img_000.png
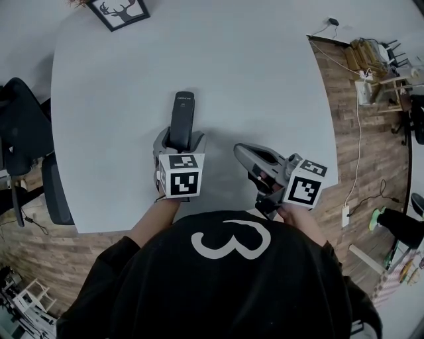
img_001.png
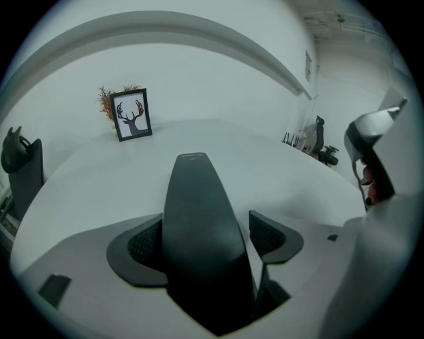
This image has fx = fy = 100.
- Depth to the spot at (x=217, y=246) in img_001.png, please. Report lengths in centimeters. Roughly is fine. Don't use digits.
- Six centimetres
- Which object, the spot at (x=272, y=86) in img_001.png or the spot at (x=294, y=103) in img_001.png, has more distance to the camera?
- The spot at (x=294, y=103) in img_001.png
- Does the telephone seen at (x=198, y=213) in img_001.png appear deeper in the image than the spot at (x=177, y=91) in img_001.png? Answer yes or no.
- No
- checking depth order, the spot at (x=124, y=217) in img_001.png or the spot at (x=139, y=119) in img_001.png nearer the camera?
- The spot at (x=124, y=217) in img_001.png
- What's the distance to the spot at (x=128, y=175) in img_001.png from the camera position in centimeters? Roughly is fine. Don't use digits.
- Seventeen centimetres
